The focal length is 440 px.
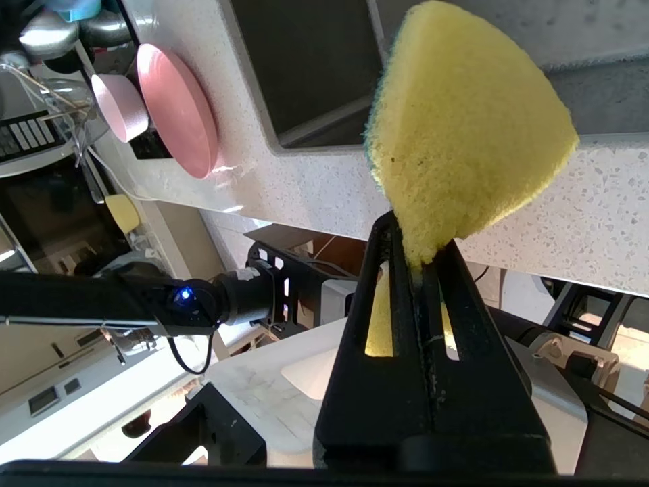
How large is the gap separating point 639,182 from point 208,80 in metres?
0.525

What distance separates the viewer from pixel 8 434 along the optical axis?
305.5 cm

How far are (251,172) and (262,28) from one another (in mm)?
183

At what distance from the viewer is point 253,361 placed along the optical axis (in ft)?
1.335

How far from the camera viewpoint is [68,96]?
104.8 centimetres

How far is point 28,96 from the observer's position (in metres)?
1.256

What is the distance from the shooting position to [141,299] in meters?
0.601

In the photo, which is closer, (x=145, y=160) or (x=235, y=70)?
(x=235, y=70)

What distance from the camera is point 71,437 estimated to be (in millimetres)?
3244

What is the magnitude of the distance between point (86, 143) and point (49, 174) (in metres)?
0.263

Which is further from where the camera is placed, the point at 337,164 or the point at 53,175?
the point at 53,175

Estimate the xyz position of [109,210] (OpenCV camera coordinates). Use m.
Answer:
(-0.638, -0.099, 1.371)

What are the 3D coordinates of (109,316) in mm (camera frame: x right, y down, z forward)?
(-268, 91, 573)

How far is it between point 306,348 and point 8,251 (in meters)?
1.218

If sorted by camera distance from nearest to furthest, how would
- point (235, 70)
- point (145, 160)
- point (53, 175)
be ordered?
point (235, 70) → point (145, 160) → point (53, 175)

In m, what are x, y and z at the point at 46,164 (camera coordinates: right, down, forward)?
(-0.747, -0.215, 1.252)

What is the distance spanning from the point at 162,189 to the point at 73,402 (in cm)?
286.8

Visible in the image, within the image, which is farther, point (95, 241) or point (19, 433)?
point (19, 433)

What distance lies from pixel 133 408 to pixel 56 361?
692 millimetres

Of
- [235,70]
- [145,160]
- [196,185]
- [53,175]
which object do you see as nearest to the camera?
[235,70]

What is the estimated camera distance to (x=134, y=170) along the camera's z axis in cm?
113.3

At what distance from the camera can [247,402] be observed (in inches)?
13.88

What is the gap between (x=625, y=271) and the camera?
0.856ft
